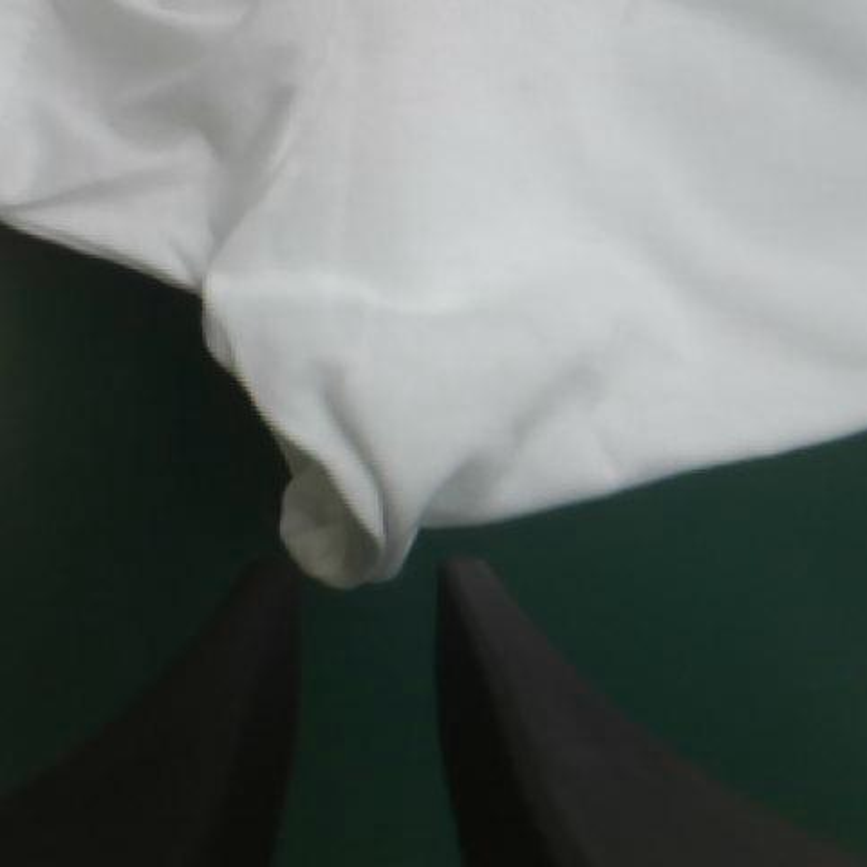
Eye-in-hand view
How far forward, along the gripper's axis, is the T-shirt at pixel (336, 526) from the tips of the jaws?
4.9 centimeters from the fingertips.
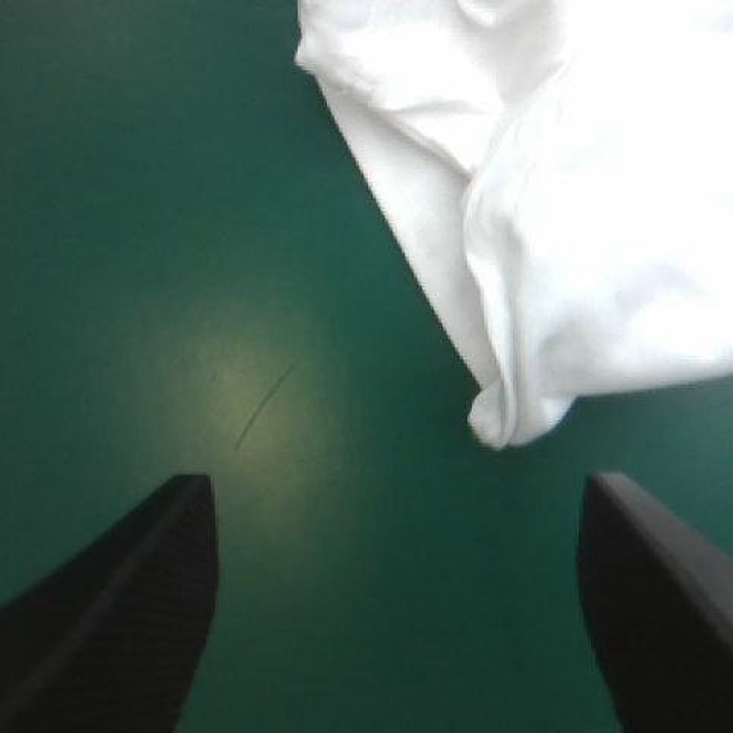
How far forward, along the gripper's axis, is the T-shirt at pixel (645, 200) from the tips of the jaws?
8.6 centimeters from the fingertips.
